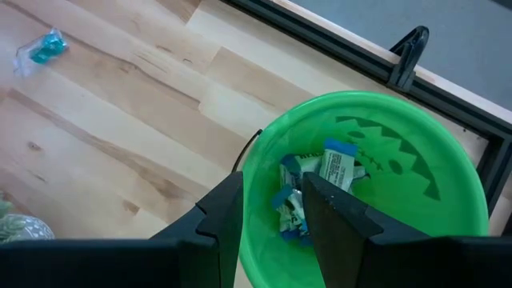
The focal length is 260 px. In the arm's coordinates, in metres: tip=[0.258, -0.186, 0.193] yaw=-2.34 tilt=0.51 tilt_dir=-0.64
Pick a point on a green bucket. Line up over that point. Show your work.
Green bucket: at (424, 185)
Where the gripper would land: (277, 184)
Error right in the image ≈ 0.119 m
Error up in the image ≈ -0.001 m
Image right, in the arm's axes = (cos(yaw), sin(yaw)) = (cos(-2.34), sin(-2.34)) = (-0.696, -0.718)
Image up, in the arm's axes = (-sin(yaw), cos(yaw)) = (0.718, -0.696)
Move = error right × image right + error up × image up = 0.119 × (-0.696, -0.718) + (-0.001) × (0.718, -0.696) = (-0.084, -0.085) m
Goal = tip + move = (0.258, -0.186) + (-0.084, -0.085) = (0.174, -0.271) m
Length of the move = √((-0.084)² + (-0.085)²) = 0.120 m
Lined up before moving (within 0.02 m)? 0.120 ≥ 0.02, so no
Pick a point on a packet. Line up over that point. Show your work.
Packet: at (337, 169)
Where the gripper would land: (277, 184)
Error right in the image ≈ 0.056 m
Error up in the image ≈ 0.014 m
Image right, in the arm's axes = (cos(yaw), sin(yaw)) = (cos(-2.34), sin(-2.34)) = (-0.696, -0.718)
Image up, in the arm's axes = (-sin(yaw), cos(yaw)) = (0.718, -0.696)
Move = error right × image right + error up × image up = 0.056 × (-0.696, -0.718) + 0.014 × (0.718, -0.696) = (-0.029, -0.050) m
Goal = tip + move = (0.258, -0.186) + (-0.029, -0.050) = (0.229, -0.236) m
Length of the move = √((-0.029)² + (-0.050)²) = 0.058 m
Lined up before moving (within 0.02 m)? 0.058 ≥ 0.02, so no
